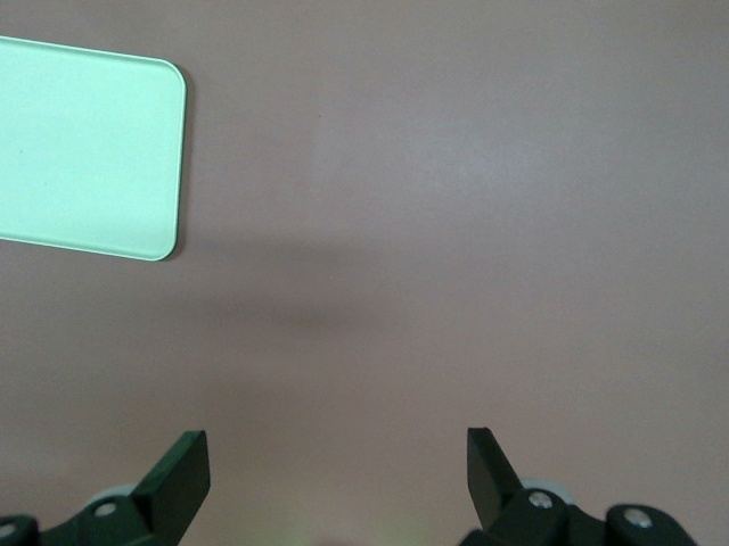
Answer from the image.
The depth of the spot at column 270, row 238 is 60.5 cm.
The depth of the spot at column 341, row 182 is 58.7 cm.
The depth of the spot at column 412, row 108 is 56.6 cm.
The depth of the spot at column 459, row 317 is 61.1 cm.
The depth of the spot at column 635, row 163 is 56.5 cm.
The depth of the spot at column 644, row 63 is 54.4 cm.
